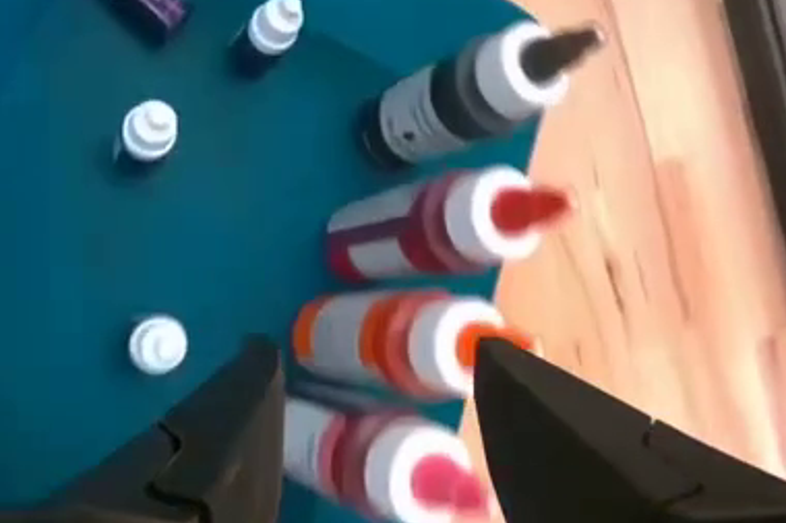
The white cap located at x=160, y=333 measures 0.021 m across.
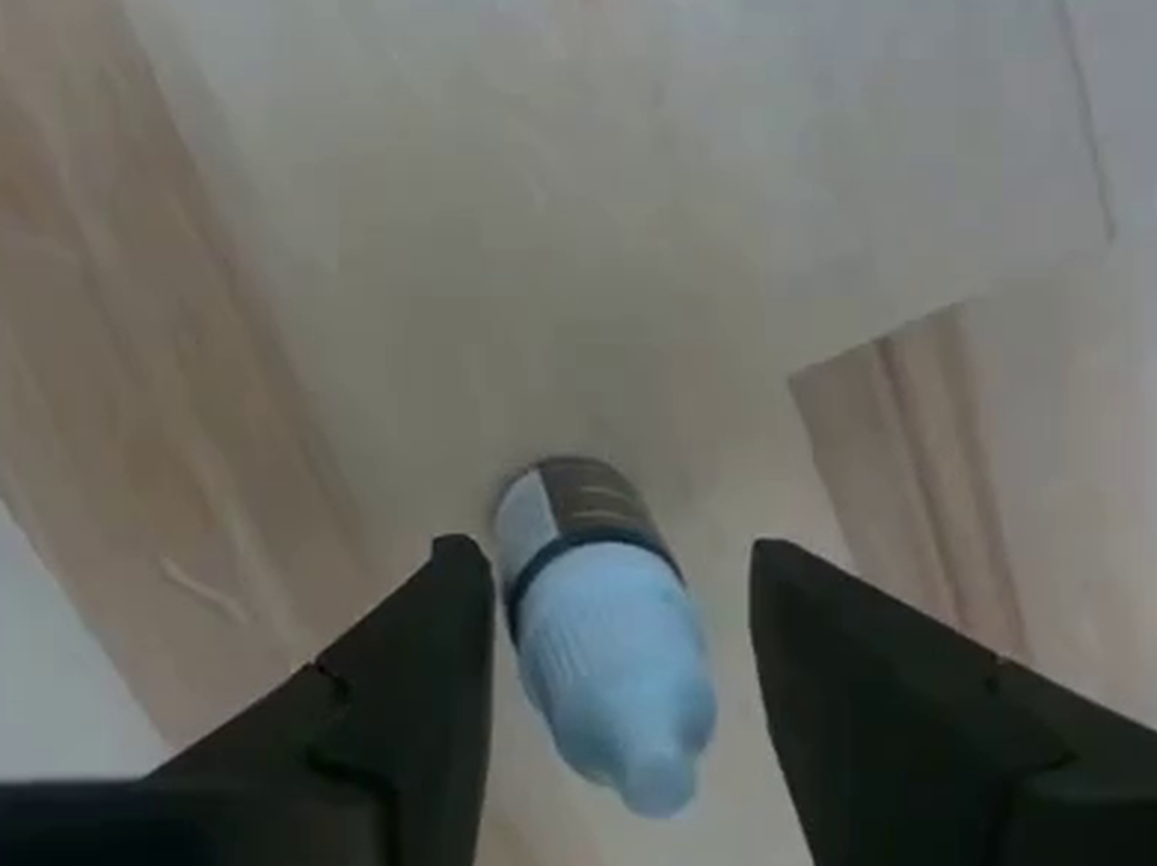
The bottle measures 0.018 m across.
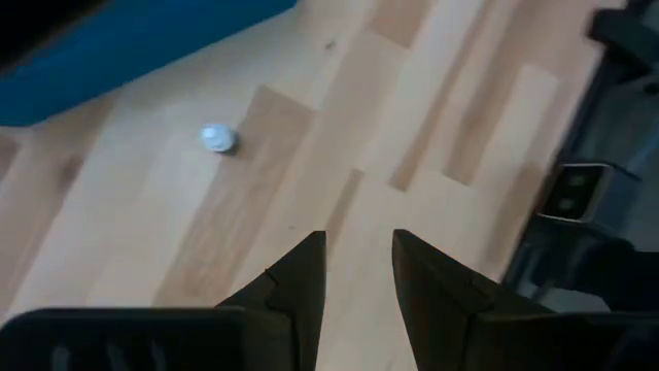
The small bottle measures 0.022 m across.
